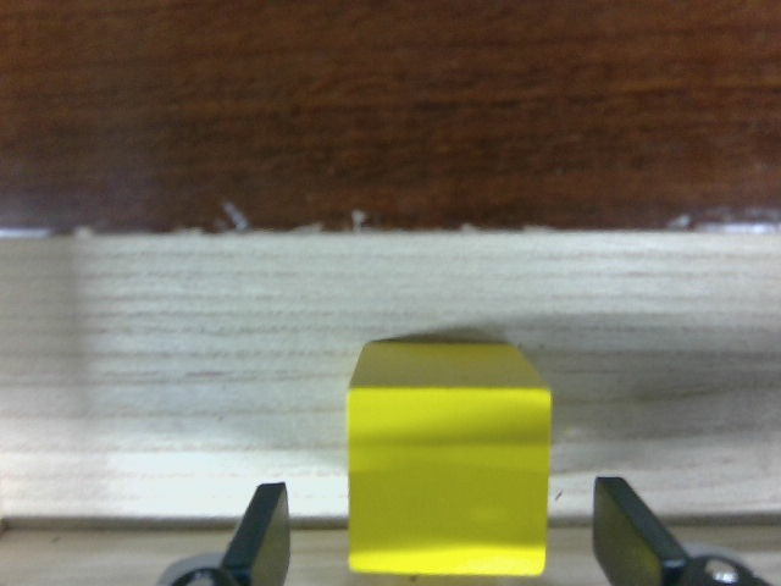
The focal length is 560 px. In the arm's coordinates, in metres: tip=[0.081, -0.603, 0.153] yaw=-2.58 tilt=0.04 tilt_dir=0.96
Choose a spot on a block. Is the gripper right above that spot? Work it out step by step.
Block: pixel (448, 420)
Where the gripper would land: (437, 497)
Offset right in the image ≈ 0.002 m
Offset up in the image ≈ 0.029 m
Image right, in the arm's axes = (cos(yaw), sin(yaw)) = (cos(-2.58), sin(-2.58)) = (-0.846, -0.533)
Image up, in the arm's axes = (-sin(yaw), cos(yaw)) = (0.533, -0.846)
Move = offset right × image right + offset up × image up = 0.002 × (-0.846, -0.533) + 0.029 × (0.533, -0.846) = (0.014, -0.026) m
Target = tip + move = (0.081, -0.603) + (0.014, -0.026) = (0.095, -0.629) m
Distance to move = √(0.014² + (-0.026)²) = 0.030 m
Lined up (within 0.02 m)? 0.030 ≥ 0.02, so no
